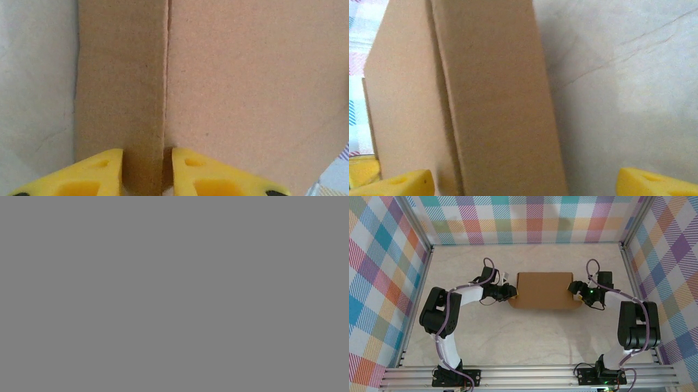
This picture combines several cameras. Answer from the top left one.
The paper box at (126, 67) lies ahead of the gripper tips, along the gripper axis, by one centimetre.
